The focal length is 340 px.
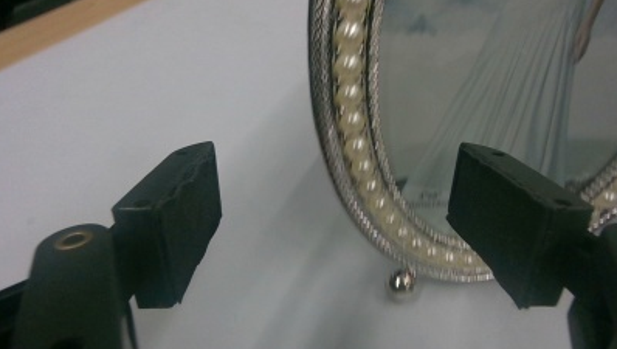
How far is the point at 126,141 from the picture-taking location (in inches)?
7.60

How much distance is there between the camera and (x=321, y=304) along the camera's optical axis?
134 mm

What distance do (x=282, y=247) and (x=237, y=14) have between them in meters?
0.233

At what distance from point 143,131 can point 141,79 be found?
0.054m

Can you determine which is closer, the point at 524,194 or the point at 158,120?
the point at 524,194

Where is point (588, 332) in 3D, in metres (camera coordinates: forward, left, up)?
(0.063, -0.054, -0.031)

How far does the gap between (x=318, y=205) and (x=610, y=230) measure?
0.373 ft

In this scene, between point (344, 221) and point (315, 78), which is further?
point (344, 221)

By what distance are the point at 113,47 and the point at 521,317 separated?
308 mm

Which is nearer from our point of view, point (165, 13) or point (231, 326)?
point (231, 326)

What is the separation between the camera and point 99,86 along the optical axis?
22.7 cm

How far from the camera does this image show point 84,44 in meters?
0.262

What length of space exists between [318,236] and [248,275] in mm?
35

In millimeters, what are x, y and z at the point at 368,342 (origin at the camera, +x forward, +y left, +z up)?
(125, -23, -63)

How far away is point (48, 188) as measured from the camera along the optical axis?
0.559ft

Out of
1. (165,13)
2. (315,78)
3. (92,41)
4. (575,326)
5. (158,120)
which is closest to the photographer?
(575,326)

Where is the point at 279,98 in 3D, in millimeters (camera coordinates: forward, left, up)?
(220, 19, 49)

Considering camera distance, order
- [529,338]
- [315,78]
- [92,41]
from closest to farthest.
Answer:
[315,78] < [529,338] < [92,41]

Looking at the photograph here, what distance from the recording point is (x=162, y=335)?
0.126 meters

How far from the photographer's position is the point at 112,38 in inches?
10.57

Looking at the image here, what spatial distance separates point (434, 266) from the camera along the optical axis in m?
0.123

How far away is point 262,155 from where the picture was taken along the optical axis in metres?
0.187

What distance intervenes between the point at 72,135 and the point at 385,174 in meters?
0.185
